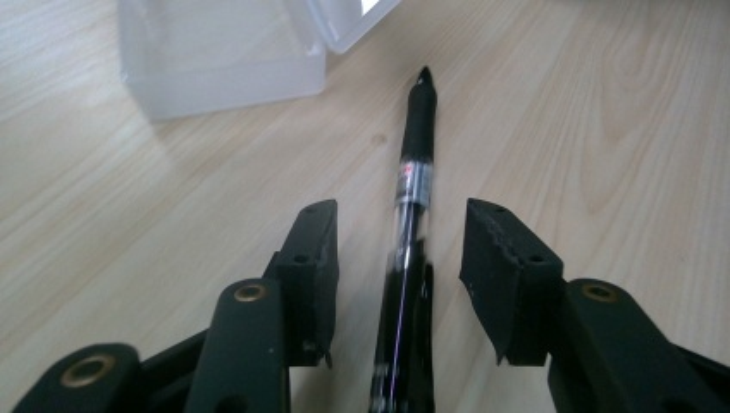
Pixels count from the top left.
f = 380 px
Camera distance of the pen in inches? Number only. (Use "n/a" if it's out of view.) 4.9
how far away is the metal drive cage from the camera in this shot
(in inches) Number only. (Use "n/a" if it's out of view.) n/a
